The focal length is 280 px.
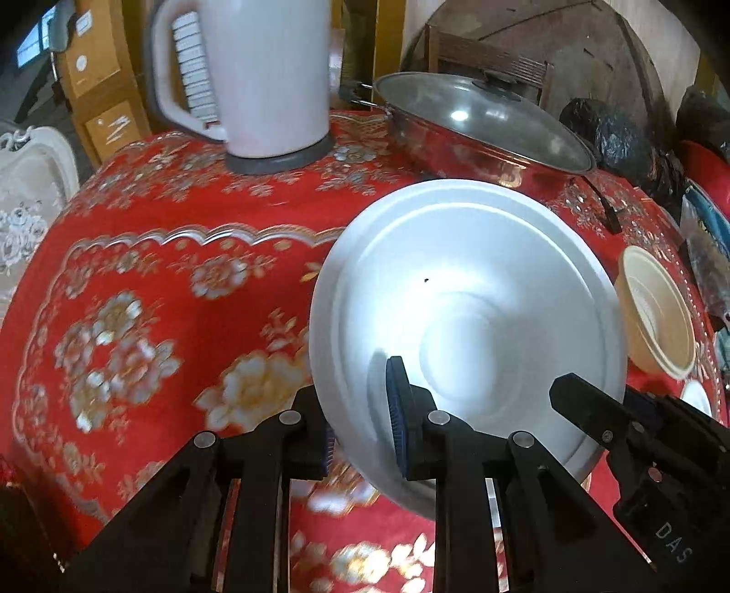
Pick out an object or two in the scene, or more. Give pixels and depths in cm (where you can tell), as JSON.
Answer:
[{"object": "red flowered tablecloth", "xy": [160, 283], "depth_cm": 19.1}, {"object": "large white plate", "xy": [466, 292], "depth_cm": 15.4}, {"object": "lidded steel pot", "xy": [484, 123], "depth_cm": 29.6}, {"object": "beige ribbed bowl", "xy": [657, 319]}, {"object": "white kettle", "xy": [269, 78], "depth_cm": 19.0}]

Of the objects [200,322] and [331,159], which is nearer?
[200,322]

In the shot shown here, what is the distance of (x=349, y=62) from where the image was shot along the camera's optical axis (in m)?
0.579

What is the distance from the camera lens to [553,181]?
7.88 inches

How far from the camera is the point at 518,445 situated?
62 millimetres

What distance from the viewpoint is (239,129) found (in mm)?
231

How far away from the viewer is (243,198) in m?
0.248

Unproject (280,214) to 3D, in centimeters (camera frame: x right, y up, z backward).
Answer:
(-7.2, 7.5, -23.5)

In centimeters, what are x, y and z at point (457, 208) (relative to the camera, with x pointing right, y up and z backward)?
(5.0, 4.7, -13.6)

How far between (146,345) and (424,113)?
14.45 inches

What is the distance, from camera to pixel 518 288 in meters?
0.145

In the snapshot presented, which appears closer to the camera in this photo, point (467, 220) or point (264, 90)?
point (467, 220)

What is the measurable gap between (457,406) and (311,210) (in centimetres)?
19.4

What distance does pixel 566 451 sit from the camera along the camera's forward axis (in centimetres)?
8.7

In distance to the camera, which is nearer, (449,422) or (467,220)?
(449,422)

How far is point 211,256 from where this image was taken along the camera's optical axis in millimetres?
208

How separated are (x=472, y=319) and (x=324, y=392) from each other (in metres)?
0.102

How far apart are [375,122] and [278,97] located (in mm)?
187
